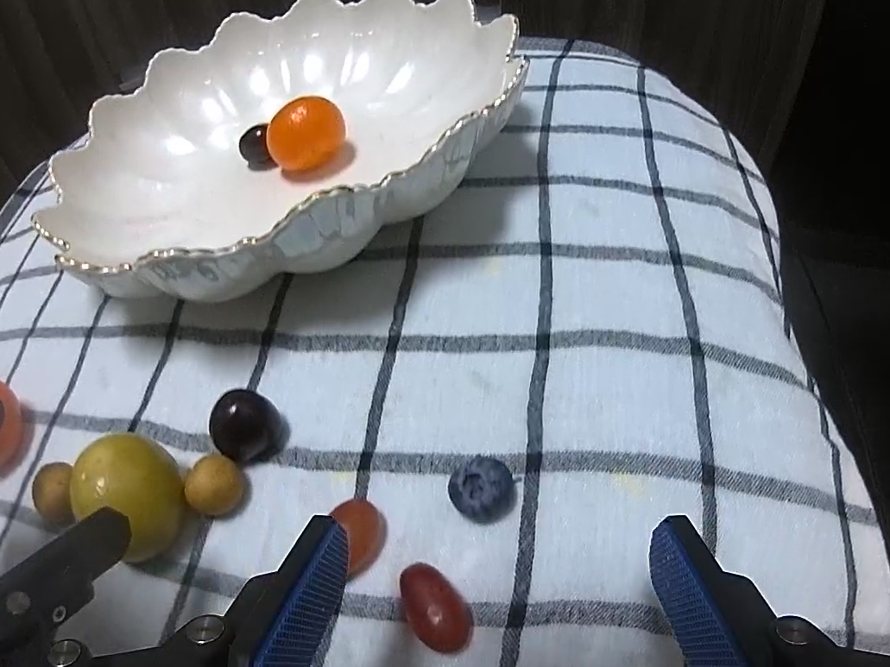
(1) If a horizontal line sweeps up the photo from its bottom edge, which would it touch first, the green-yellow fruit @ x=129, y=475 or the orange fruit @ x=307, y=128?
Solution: the green-yellow fruit
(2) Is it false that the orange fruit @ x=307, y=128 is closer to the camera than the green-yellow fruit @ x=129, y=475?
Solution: yes
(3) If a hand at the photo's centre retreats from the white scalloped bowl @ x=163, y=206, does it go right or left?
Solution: right
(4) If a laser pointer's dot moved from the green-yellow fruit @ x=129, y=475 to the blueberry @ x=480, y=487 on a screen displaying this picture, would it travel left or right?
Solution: right
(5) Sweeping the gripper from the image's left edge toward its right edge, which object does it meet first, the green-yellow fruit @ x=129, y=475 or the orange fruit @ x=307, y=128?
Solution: the green-yellow fruit
